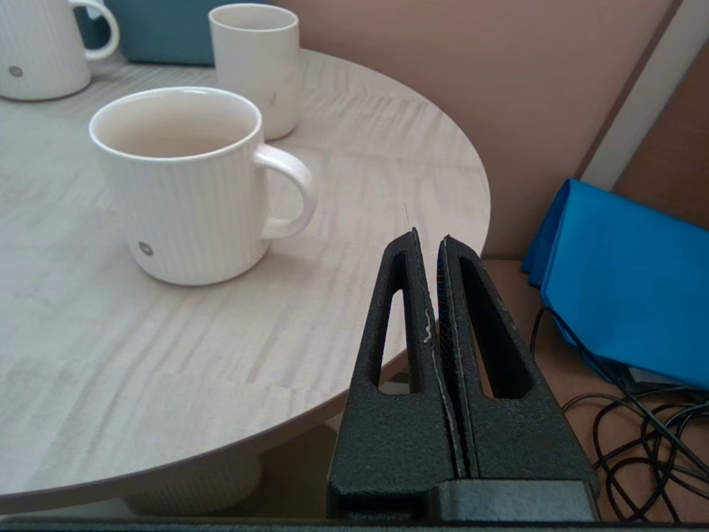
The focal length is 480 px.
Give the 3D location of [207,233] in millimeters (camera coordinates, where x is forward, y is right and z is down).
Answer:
(276, -82, -18)

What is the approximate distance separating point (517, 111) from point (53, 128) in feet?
1.825

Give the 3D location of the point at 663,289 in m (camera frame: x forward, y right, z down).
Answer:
(0.584, 0.404, 0.030)

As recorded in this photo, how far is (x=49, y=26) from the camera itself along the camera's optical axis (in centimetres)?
44.8

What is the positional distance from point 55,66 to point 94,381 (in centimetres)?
35.0

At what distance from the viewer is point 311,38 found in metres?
0.642

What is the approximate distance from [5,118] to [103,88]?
9.0 centimetres

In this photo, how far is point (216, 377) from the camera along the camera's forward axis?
0.871ft

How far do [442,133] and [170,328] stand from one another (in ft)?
1.044

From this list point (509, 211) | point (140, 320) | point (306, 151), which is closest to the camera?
point (140, 320)

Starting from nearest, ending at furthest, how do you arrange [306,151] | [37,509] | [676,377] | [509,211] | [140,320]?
[37,509] < [140,320] < [306,151] < [676,377] < [509,211]

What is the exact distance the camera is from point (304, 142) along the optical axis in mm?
441

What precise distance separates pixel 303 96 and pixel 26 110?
0.254 m

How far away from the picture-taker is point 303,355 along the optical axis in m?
0.277

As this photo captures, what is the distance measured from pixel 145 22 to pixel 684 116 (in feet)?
2.131

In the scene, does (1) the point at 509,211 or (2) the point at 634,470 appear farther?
(1) the point at 509,211

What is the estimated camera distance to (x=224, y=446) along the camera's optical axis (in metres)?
0.237

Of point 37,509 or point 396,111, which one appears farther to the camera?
point 396,111

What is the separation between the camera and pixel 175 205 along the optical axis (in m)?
0.256

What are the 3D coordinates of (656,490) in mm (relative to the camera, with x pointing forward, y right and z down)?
(488, 331, 247)

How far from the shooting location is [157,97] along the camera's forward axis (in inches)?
11.29

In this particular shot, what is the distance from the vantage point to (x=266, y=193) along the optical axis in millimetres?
302
